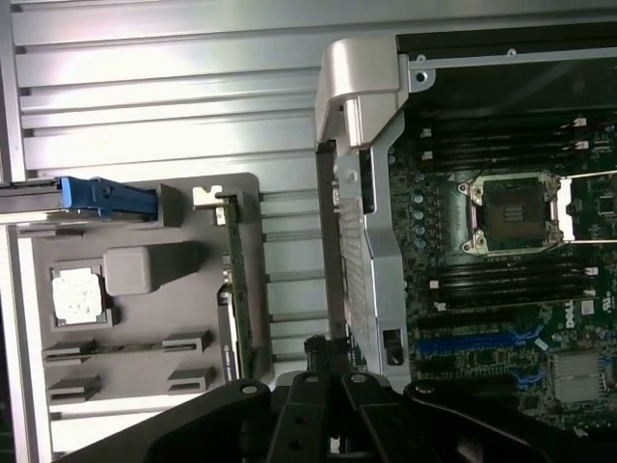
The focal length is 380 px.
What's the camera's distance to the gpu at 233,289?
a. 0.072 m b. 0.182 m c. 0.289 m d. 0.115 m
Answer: c.
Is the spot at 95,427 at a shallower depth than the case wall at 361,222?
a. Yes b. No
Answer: b.
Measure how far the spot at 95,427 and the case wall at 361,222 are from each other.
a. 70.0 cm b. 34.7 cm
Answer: b.
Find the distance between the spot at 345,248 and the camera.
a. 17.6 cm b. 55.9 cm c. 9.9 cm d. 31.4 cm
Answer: d.
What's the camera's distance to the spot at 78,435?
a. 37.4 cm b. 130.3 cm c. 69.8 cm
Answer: a.
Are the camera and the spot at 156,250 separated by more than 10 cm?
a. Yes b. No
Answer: a.
